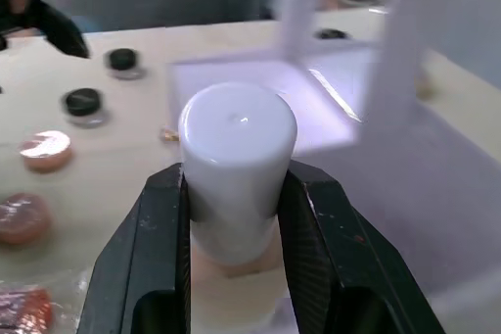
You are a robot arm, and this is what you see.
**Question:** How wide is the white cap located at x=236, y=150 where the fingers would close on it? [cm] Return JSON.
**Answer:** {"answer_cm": 2.2}

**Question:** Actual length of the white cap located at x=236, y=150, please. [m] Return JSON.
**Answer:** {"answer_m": 0.048}

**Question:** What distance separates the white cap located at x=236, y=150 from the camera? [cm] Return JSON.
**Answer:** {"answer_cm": 7.7}

